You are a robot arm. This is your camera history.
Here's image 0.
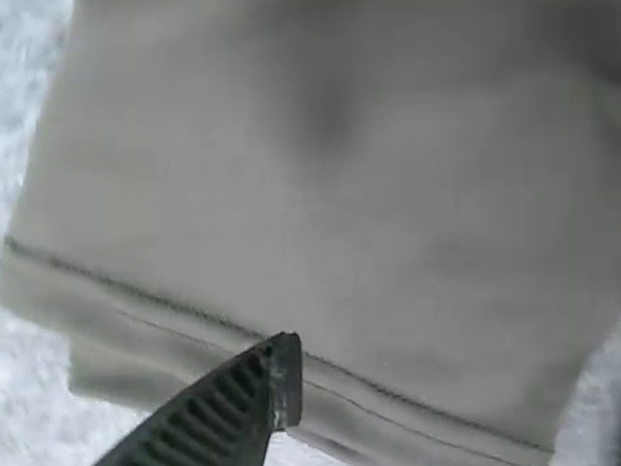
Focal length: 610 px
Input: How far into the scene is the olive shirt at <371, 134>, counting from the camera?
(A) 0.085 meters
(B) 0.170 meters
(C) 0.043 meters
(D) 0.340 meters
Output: B
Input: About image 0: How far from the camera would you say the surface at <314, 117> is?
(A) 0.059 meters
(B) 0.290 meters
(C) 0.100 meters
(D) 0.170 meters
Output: D
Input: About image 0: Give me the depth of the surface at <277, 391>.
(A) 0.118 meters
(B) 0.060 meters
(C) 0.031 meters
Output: A
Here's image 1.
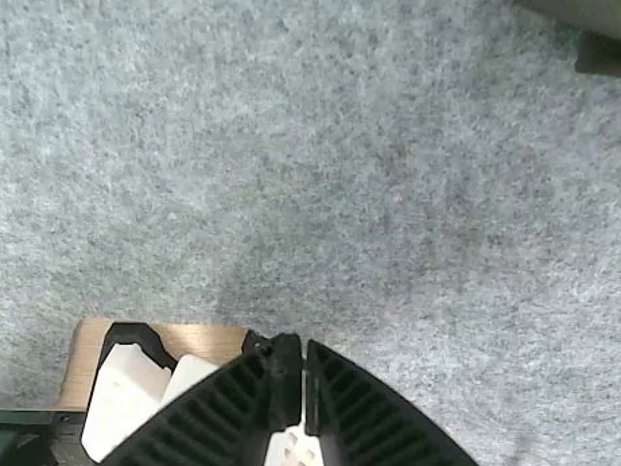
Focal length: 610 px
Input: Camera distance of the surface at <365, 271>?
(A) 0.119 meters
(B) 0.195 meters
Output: B
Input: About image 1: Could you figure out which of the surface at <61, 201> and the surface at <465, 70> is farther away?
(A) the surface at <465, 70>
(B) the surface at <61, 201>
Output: B
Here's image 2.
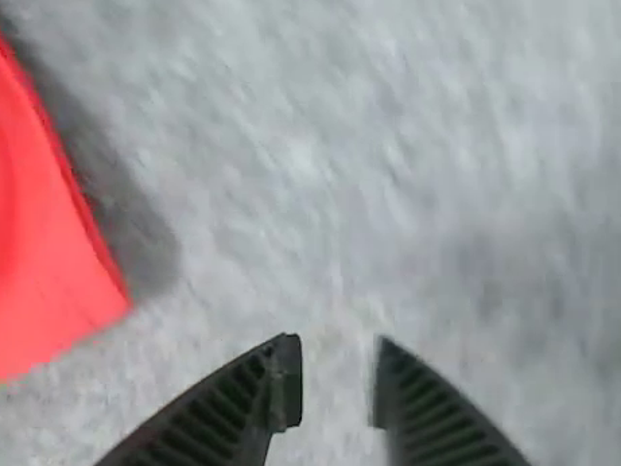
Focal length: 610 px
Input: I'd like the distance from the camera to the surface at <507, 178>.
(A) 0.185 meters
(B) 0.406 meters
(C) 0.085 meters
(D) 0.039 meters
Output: A
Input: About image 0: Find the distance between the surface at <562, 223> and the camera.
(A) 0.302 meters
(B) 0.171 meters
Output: B
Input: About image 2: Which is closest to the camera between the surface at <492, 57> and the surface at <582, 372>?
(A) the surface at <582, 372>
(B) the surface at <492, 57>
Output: B
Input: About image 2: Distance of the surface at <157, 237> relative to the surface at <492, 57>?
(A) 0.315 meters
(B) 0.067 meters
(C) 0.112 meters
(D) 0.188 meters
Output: C
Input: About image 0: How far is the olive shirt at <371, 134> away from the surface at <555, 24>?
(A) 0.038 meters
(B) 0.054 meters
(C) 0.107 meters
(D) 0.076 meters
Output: B
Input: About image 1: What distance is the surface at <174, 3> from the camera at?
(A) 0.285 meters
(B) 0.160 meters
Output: B
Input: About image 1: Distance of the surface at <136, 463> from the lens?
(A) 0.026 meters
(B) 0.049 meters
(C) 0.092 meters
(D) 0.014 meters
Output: C
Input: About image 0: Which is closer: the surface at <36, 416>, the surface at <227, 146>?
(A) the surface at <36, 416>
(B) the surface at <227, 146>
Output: B
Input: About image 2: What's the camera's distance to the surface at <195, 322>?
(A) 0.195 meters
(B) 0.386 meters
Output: A
